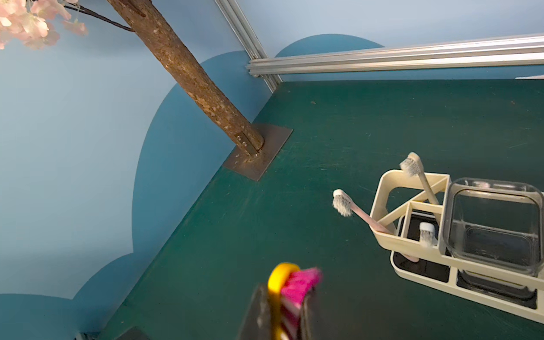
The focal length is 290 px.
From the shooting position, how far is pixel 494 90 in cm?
47.6

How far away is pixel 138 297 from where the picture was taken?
0.619m

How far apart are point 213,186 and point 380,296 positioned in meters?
0.443

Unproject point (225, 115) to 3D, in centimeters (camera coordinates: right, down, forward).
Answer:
(-9.6, -10.8, 59.7)

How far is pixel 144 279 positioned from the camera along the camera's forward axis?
64.3cm

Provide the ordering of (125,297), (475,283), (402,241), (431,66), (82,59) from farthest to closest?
(125,297) > (82,59) > (431,66) > (475,283) > (402,241)

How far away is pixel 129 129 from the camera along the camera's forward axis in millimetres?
618

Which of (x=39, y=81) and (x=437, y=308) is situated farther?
(x=39, y=81)

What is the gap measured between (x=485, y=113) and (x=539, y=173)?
124mm

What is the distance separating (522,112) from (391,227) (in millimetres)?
301

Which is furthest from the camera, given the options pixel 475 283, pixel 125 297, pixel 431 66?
pixel 125 297

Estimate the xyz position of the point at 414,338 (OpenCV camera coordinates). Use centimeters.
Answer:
(16.5, 17.8, 35.2)

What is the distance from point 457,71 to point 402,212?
13.67 inches

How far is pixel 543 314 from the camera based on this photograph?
0.964 feet

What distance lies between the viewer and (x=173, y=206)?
0.703 metres

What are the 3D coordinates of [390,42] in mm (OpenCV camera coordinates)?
(242, -242, 560)

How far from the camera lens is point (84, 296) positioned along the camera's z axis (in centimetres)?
62.1

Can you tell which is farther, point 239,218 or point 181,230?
point 181,230

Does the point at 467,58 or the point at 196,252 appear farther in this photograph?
the point at 196,252

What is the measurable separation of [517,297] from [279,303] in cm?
34.9

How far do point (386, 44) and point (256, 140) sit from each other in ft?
1.106

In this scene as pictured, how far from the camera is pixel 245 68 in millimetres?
798

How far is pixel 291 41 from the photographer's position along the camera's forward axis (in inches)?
27.95
